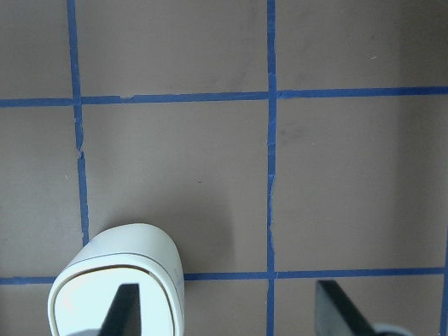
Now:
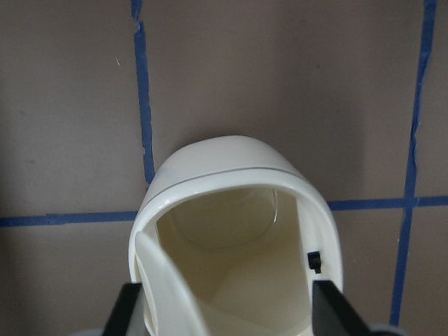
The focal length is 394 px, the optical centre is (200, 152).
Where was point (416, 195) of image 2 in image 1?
[276, 270]
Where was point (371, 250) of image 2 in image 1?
[246, 309]
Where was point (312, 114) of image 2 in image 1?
[198, 212]
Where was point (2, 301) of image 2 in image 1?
out of view
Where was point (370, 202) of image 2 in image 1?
[242, 274]
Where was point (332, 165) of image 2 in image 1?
[213, 248]
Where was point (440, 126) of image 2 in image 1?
[287, 223]
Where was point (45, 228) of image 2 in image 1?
[12, 287]
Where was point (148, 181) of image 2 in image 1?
hidden
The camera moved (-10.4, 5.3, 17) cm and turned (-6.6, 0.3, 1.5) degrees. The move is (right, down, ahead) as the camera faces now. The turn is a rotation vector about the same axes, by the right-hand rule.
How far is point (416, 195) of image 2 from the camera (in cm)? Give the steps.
Match in image 1: (276, 270)
Lens distortion: small
Without the rotation = (276, 270) rotated by (6.6, -0.3, -1.5) degrees = (274, 220)
Parallax in x = 274 - 416 = -142 px
Pixels from centre = 274 - 200 = 74 px
Depth = (focal length * move right - pixels from centre * move ahead) / parallax = (394 * (-10.4) - 74 * 17) / (-142) = (-4097.6 - 1258) / (-142) = -5355.6 / (-142) = 37.7 cm
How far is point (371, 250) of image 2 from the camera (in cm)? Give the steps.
Match in image 1: (246, 309)
Lens distortion: small
Without the rotation = (246, 309) rotated by (6.6, -0.3, -1.5) degrees = (246, 257)
Parallax in x = 246 - 371 = -125 px
Pixels from centre = 246 - 200 = 46 px
Depth = (focal length * move right - pixels from centre * move ahead) / parallax = (394 * (-10.4) - 46 * 17) / (-125) = (-4097.6 - 782) / (-125) = -4879.6 / (-125) = 39.0 cm
